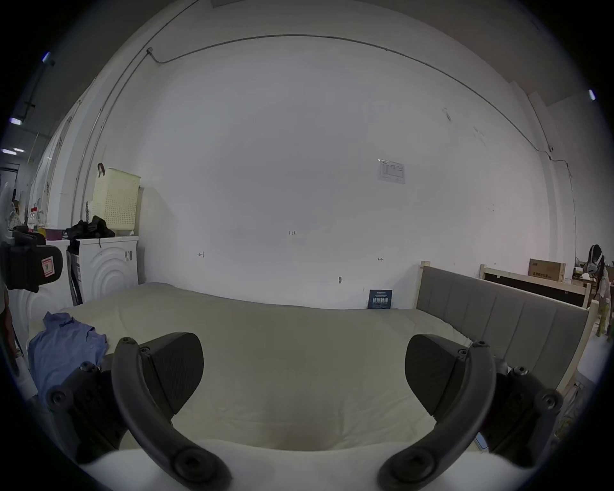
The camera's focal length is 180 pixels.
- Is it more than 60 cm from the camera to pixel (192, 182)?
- yep
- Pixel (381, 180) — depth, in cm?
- The camera sees pixel (381, 180) at a depth of 116.9 cm.
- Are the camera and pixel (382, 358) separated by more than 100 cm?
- nope
